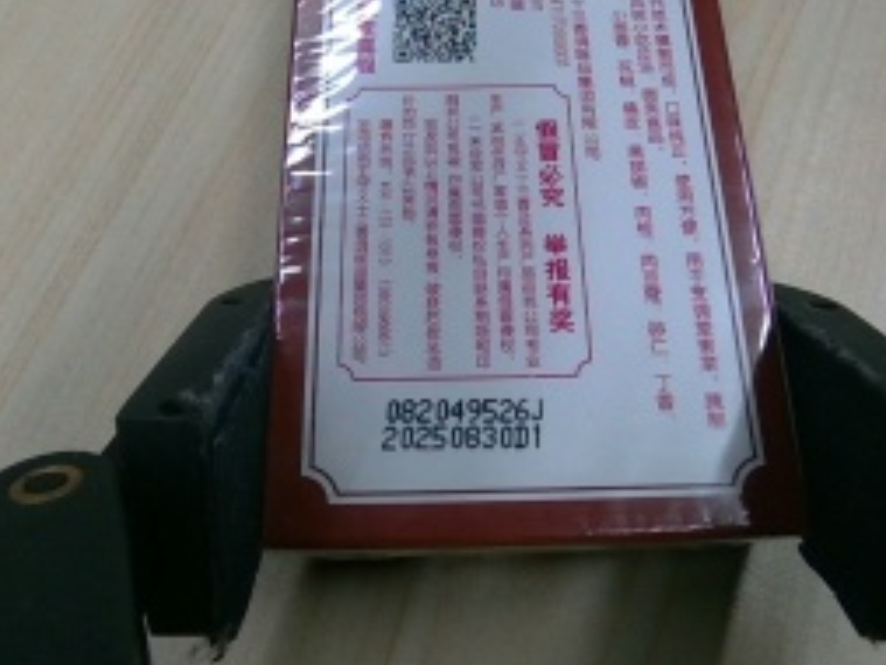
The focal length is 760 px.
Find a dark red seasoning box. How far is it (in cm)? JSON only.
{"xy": [530, 383], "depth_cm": 8.2}
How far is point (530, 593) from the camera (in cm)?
10.2
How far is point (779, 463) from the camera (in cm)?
8.0
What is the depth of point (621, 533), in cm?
7.7
